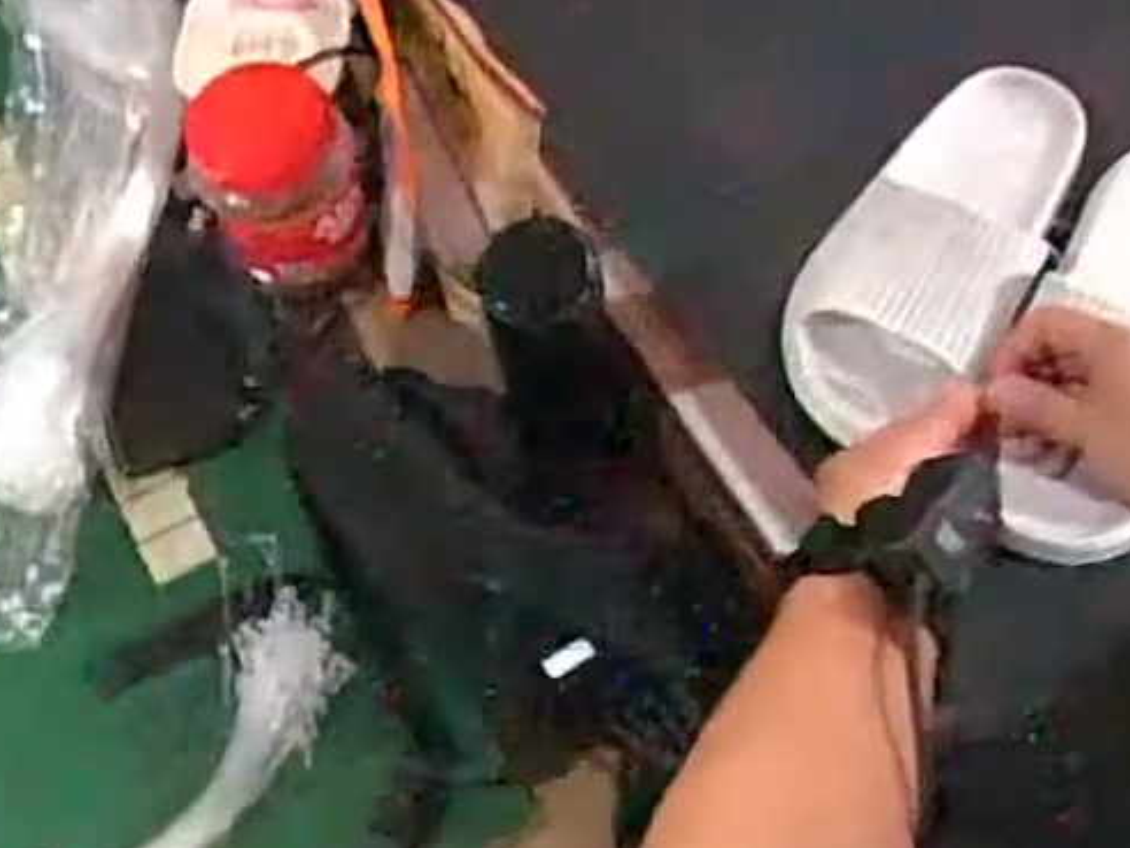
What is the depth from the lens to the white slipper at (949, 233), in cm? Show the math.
Opposite edges: (1070, 89), (808, 419)
Real size across the line of sight: about 23.0 cm
Apparent size = sqrt((1070 - 808)^2 + (419 - 89)^2) = 421 px
Focal length: about 1530 px
Distance from the camera = focal length * real size / apparent size = 1530 * 23.0 / 421 = 83.6 cm
